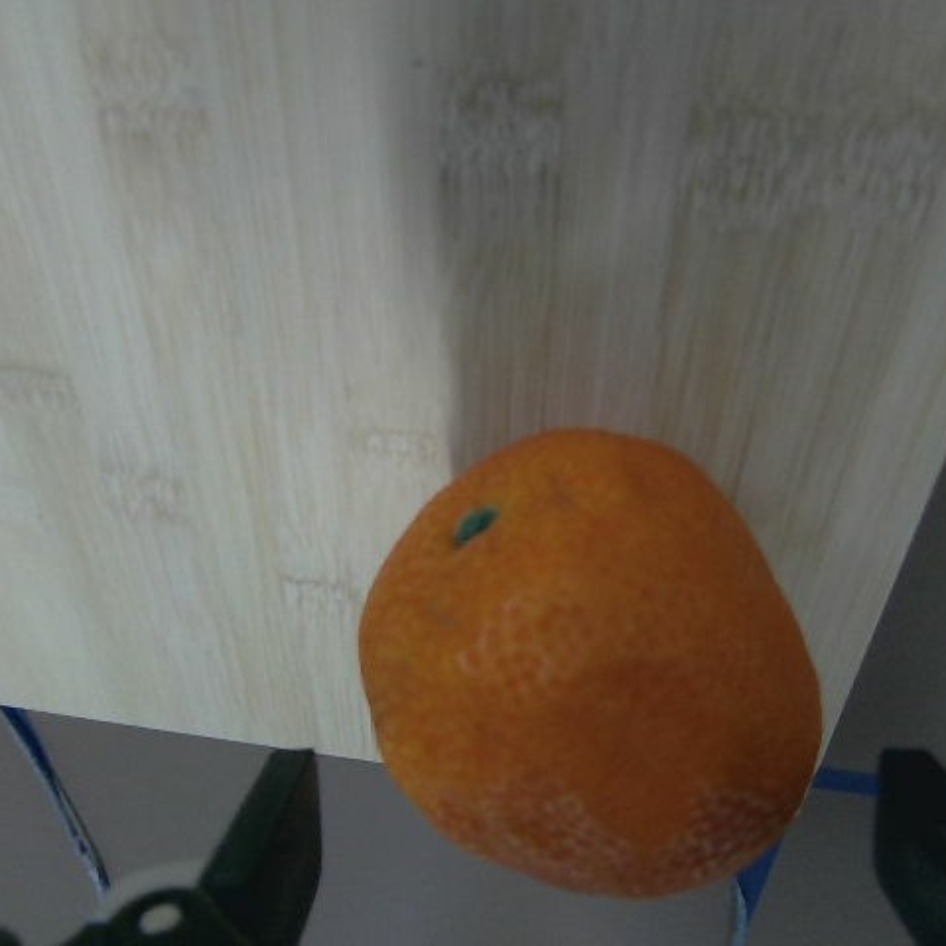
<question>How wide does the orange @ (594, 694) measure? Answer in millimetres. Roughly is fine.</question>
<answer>That'd be about 69 mm.</answer>
